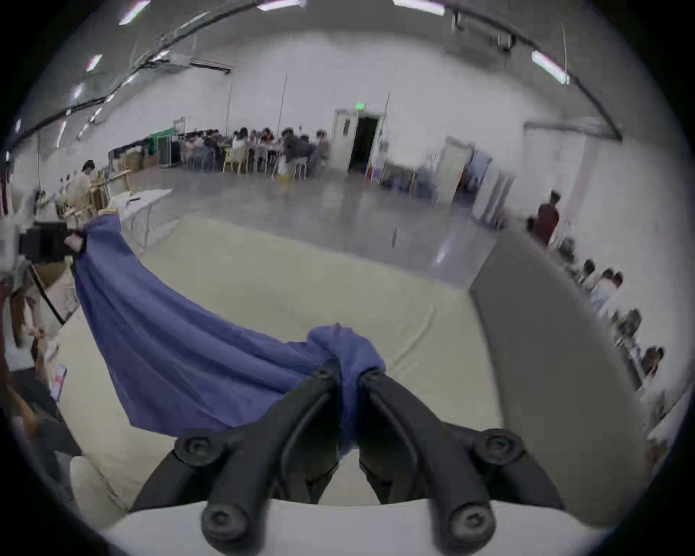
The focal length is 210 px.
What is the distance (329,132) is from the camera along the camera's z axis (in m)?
5.67

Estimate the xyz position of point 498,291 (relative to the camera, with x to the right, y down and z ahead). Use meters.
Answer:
(0.755, 0.064, 0.852)

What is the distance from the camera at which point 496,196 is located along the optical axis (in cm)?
472.1

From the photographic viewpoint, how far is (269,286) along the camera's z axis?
0.86 meters

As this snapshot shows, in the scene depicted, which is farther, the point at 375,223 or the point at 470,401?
the point at 375,223

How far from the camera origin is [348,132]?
18.470 ft

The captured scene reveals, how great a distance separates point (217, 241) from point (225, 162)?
15.670ft

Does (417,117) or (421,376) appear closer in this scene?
(421,376)

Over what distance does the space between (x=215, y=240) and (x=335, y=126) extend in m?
6.50

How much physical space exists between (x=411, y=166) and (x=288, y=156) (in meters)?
3.91

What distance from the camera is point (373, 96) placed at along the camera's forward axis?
4725 millimetres

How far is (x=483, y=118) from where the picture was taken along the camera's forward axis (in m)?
4.20

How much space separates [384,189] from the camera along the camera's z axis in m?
5.54

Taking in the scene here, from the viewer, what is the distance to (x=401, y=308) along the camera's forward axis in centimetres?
93.3

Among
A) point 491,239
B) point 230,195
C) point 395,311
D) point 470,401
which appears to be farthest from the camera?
point 491,239

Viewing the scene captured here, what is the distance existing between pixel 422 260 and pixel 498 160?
230.79 inches

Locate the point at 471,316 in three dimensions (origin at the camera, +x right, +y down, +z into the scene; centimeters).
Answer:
(67.2, 20.9, 98.1)

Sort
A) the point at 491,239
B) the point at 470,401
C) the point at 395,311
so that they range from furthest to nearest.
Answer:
the point at 491,239 > the point at 395,311 > the point at 470,401

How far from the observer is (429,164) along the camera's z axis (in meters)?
5.62

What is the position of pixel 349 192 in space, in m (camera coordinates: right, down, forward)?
(0.045, -1.979, 4.457)

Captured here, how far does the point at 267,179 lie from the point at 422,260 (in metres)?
3.88

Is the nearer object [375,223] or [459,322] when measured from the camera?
[459,322]

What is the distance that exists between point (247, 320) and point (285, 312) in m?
0.15
